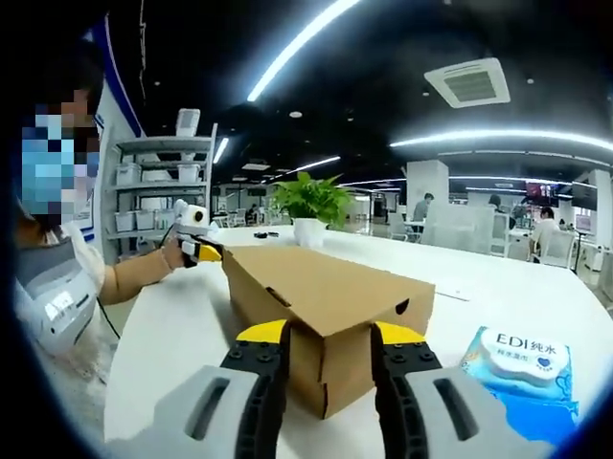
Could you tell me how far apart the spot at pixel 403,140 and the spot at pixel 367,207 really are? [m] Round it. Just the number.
2.0
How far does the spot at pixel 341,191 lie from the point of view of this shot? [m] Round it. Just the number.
0.9
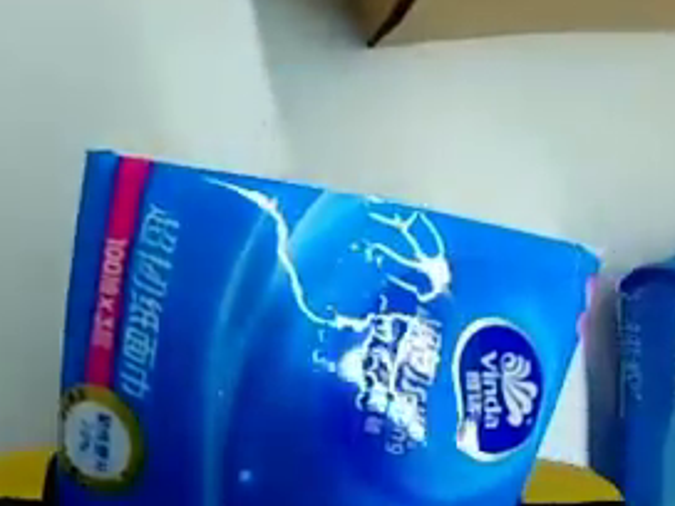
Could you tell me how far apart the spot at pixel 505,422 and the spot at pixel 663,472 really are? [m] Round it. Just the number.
0.1
